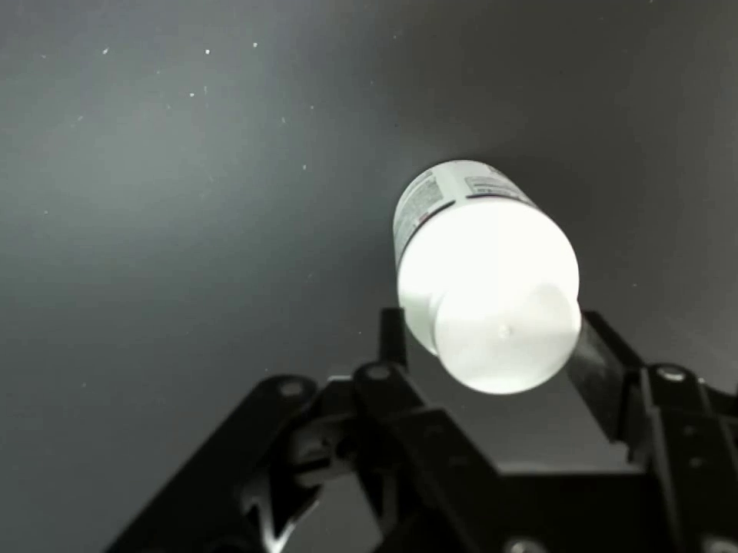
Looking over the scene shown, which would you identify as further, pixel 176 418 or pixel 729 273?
pixel 176 418

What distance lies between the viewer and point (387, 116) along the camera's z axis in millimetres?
230

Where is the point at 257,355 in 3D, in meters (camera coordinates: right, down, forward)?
(-0.053, 0.038, 0.274)

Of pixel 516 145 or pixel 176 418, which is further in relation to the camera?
pixel 176 418

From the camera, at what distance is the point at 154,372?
279 millimetres

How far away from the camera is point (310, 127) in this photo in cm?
23.2

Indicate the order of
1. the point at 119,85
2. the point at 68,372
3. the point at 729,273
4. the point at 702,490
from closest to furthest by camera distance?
the point at 702,490, the point at 119,85, the point at 729,273, the point at 68,372

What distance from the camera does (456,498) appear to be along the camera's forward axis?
79mm

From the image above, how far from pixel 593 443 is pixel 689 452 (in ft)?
0.716

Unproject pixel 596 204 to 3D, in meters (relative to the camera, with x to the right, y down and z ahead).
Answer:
(0.098, -0.031, 0.241)

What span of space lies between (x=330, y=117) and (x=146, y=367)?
15.1 centimetres

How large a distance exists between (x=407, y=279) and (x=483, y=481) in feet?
0.281

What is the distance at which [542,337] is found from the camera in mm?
147

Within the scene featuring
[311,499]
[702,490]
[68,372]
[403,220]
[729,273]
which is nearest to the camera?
[702,490]

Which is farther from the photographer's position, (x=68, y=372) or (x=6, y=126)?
(x=68, y=372)

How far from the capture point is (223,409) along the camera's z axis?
0.939 ft

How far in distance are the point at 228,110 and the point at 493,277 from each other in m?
0.142

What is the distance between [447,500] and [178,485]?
0.140ft

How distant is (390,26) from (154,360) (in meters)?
0.187

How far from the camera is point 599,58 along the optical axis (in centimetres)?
21.9

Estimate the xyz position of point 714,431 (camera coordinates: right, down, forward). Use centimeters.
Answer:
(5.9, 2.7, 9.5)

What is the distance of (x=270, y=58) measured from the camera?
22.3 centimetres

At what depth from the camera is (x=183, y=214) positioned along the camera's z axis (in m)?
0.248
